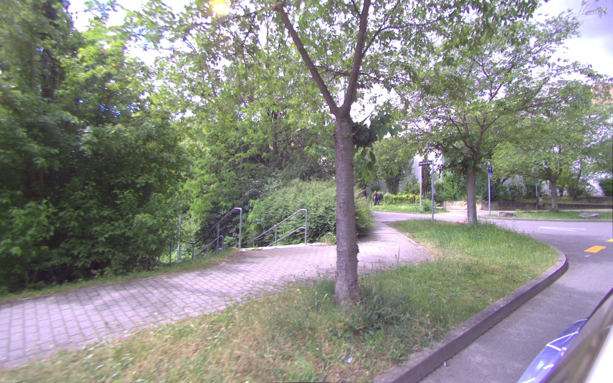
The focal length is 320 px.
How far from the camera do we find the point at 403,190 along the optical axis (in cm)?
3286

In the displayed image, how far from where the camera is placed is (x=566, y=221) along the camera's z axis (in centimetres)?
1620

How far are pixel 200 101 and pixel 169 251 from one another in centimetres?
1967

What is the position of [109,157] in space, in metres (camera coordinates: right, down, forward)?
(-3.86, -0.59, 6.34)

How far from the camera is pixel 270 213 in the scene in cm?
1160

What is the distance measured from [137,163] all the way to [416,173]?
32.8m

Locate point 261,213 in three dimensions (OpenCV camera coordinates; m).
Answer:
(-1.61, 0.95, 12.30)

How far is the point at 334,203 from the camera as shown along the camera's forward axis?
965cm

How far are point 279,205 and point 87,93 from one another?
264 inches

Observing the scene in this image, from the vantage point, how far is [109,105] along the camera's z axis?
6417mm

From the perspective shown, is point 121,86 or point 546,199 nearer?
point 121,86

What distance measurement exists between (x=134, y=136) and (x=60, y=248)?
7.75ft

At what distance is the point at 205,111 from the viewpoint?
5121 millimetres

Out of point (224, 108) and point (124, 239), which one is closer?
point (224, 108)

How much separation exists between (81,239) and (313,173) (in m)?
9.01

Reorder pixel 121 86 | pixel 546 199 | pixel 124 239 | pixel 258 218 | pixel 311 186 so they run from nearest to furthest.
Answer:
pixel 121 86
pixel 124 239
pixel 311 186
pixel 258 218
pixel 546 199

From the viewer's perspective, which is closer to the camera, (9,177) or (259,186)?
(9,177)

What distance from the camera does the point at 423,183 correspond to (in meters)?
29.5

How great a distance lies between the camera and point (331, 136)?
3566 millimetres

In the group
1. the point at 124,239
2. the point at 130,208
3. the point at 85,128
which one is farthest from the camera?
the point at 130,208

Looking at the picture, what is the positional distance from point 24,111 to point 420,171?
34316mm

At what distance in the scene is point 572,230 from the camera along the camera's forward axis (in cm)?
1229

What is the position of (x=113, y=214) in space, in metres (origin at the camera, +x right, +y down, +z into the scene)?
(-3.51, 0.47, 5.89)
